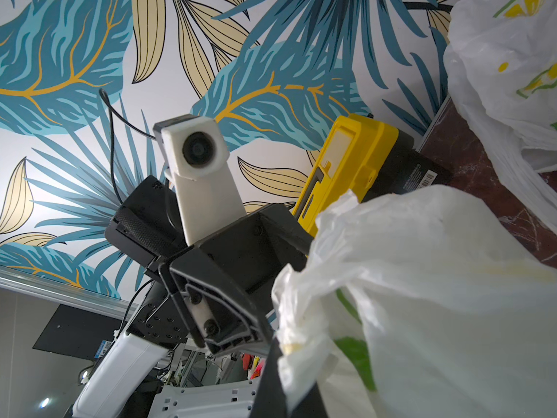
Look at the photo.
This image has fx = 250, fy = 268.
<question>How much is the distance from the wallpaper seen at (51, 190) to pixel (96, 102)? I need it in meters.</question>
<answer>Around 0.222 m.</answer>
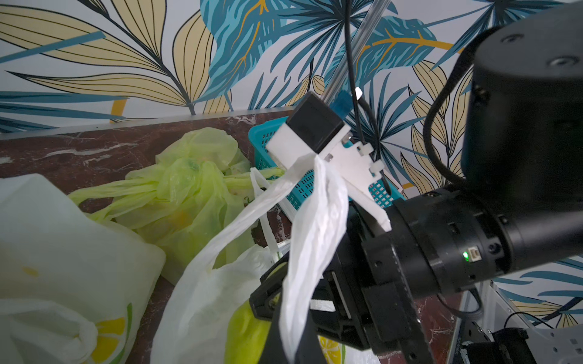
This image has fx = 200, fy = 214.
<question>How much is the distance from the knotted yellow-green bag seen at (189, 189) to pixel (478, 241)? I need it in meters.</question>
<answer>Around 0.267 m.</answer>
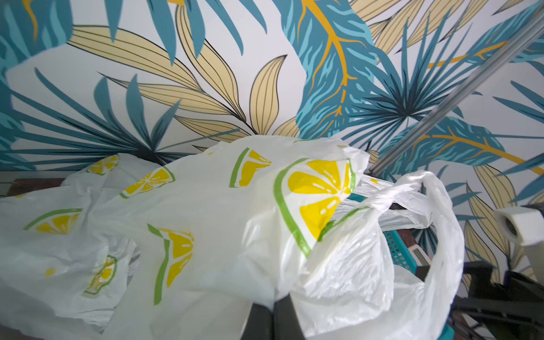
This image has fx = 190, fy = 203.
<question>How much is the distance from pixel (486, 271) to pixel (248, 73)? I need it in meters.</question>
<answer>Around 0.468 m.</answer>
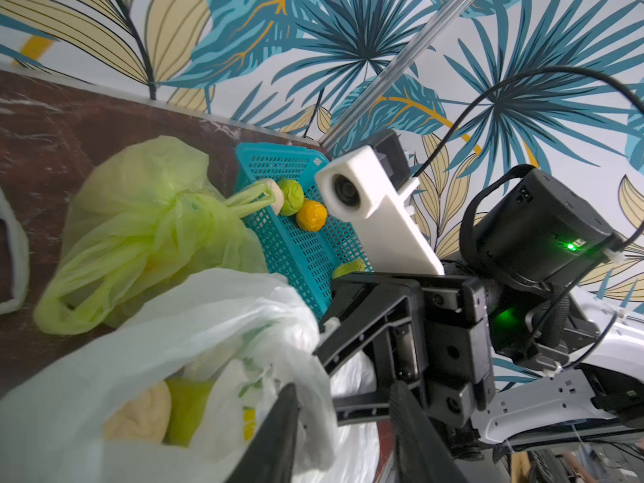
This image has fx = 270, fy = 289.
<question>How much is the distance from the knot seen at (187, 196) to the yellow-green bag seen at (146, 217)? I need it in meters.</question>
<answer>Around 0.040 m.</answer>
